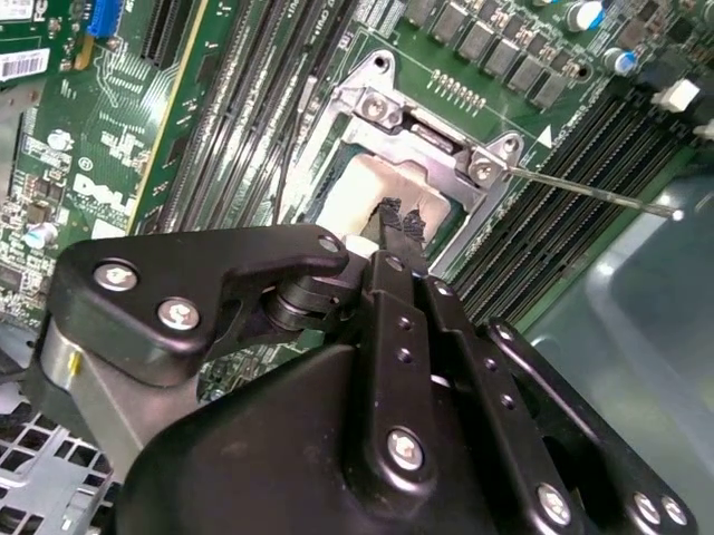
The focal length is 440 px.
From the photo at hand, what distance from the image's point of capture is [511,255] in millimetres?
185

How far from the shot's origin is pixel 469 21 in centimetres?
14.2

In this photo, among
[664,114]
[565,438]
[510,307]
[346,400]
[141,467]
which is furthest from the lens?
[510,307]

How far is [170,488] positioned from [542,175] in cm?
14.7

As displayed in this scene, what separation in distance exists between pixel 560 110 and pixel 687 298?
77mm

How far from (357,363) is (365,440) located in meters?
0.023

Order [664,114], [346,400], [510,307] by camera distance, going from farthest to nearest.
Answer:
[510,307] > [664,114] > [346,400]

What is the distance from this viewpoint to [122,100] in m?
0.159

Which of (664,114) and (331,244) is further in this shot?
(664,114)

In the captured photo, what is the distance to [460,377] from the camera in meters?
0.092

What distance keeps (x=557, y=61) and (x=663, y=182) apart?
6.5cm

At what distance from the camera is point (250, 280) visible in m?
0.092

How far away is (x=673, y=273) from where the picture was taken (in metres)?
0.156

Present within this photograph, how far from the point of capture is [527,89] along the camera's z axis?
0.148m

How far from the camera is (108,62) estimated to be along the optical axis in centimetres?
15.3

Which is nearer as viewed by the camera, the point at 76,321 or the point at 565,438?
the point at 76,321

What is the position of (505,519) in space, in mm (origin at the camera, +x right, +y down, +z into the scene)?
(22, 38, 65)

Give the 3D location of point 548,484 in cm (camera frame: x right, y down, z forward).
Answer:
(3.0, 3.4, 6.9)

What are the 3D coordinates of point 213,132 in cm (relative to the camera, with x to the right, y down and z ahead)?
(-5.2, -4.9, 16.1)

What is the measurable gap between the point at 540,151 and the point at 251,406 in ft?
0.476

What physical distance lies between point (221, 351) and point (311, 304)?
0.081ft

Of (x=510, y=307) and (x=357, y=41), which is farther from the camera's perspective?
(x=510, y=307)

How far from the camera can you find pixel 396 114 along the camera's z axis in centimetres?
15.7
